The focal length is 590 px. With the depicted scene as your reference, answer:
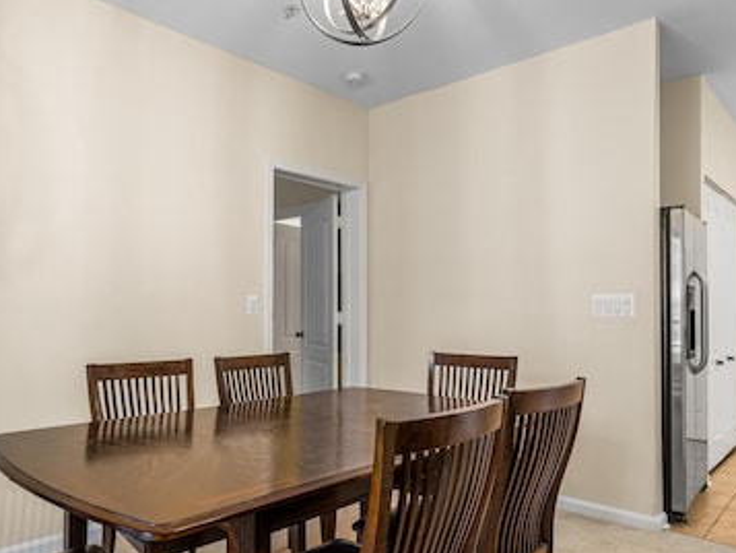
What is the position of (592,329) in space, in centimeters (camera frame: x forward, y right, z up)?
(347, 121, -30)

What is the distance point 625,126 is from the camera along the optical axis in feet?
11.2

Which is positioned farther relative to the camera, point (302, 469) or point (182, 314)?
point (182, 314)

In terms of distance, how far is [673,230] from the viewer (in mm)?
3315

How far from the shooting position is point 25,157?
2.52 metres

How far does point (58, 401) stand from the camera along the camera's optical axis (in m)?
2.57

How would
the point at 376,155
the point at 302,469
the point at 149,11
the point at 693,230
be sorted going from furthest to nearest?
the point at 376,155, the point at 693,230, the point at 149,11, the point at 302,469

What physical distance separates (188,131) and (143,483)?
2461 mm

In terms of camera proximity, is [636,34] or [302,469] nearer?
[302,469]

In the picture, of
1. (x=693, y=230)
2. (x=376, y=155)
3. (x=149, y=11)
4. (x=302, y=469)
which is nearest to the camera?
(x=302, y=469)

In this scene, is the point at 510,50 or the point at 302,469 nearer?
the point at 302,469

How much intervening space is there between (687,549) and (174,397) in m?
2.53

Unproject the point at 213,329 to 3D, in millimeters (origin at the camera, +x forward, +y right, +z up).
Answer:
(3331, -914, -309)

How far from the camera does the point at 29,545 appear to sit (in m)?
2.45

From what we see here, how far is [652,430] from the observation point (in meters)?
3.24

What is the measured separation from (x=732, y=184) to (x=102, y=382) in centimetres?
483

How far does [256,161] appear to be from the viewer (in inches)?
144

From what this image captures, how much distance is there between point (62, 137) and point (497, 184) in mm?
2541

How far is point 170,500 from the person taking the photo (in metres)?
1.11

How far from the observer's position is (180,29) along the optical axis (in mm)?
3199

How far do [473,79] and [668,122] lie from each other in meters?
1.25

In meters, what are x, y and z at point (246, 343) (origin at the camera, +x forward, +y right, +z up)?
(3.51, -0.76, -0.41)

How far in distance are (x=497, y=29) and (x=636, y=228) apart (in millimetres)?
1280
